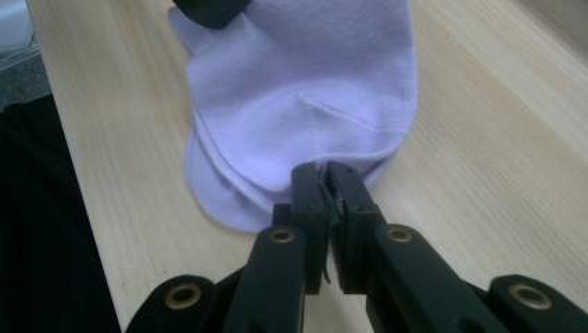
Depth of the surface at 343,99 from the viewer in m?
0.097 m.

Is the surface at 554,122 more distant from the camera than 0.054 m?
Yes.

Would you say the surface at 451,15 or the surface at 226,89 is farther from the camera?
The surface at 451,15.

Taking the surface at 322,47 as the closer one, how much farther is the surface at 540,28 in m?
0.060 m.

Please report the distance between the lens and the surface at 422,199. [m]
0.122 m.

